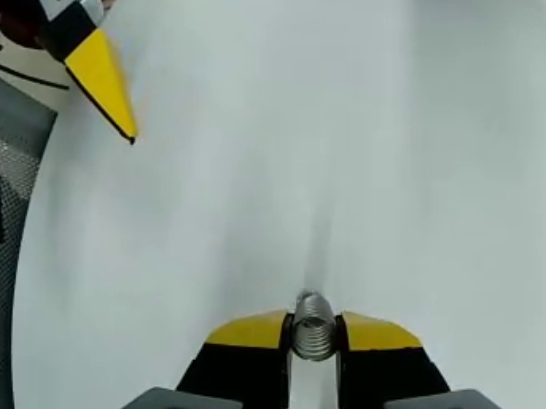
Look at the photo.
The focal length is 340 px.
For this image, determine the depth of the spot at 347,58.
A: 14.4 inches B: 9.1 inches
B
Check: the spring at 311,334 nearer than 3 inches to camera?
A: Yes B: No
B
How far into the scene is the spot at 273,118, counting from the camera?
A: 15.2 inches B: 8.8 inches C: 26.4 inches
B
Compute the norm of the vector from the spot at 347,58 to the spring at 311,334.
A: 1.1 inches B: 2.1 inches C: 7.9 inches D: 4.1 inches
C
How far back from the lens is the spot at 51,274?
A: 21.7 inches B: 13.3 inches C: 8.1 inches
C
